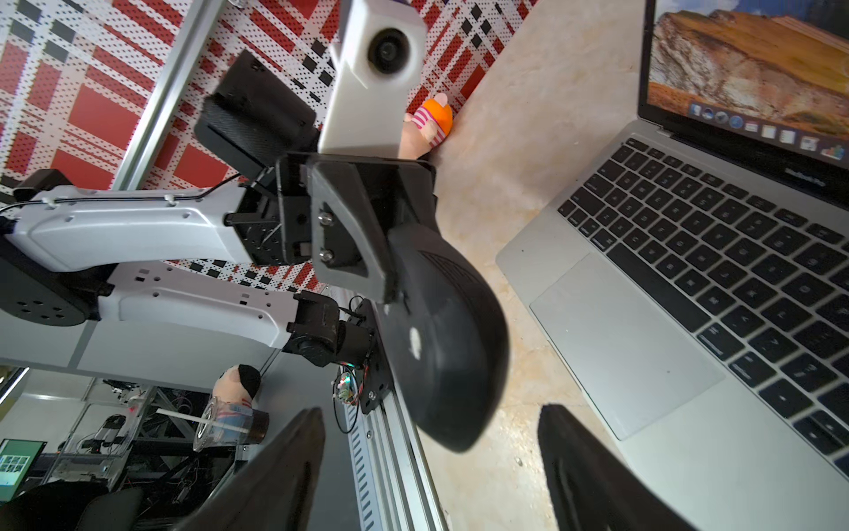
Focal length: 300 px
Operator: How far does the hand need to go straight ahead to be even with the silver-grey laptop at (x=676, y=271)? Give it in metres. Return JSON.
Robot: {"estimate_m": 0.153}
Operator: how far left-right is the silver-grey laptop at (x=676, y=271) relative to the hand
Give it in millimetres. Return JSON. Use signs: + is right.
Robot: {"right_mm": 203}
